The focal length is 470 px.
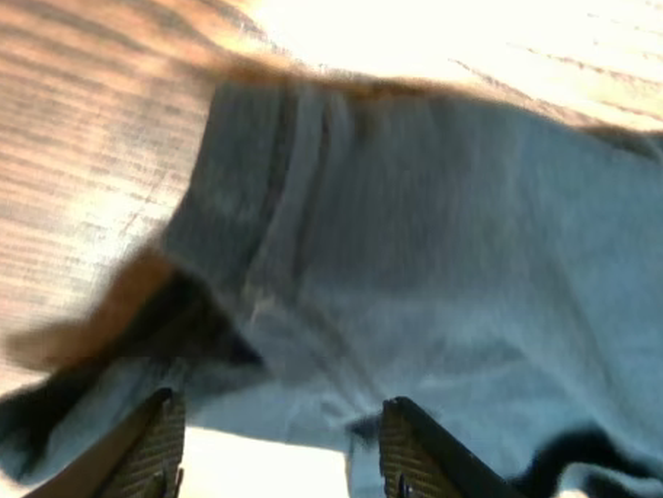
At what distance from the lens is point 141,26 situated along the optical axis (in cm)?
10.1

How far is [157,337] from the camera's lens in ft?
0.48

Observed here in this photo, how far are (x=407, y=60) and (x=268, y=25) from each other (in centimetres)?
3.4

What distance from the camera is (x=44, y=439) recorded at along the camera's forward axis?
0.442 ft

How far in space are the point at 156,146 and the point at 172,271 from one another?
3.9 centimetres

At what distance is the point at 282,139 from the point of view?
0.392 feet

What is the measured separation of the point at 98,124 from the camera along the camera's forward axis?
4.34 inches

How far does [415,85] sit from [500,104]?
0.077ft

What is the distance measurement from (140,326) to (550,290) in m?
0.13

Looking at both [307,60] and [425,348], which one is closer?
[307,60]

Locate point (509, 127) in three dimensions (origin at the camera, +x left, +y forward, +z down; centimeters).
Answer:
(-4.6, 12.7, -3.2)

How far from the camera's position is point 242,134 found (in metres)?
0.12

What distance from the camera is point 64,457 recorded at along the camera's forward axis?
136 mm

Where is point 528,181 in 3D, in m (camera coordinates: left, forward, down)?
(-0.054, 0.137, -0.019)

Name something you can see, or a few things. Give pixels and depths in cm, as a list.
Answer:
- shirt (474, 245): 14.0 cm

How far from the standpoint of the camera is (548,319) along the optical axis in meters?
0.16

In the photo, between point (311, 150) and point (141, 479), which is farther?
point (311, 150)

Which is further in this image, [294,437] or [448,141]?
[294,437]
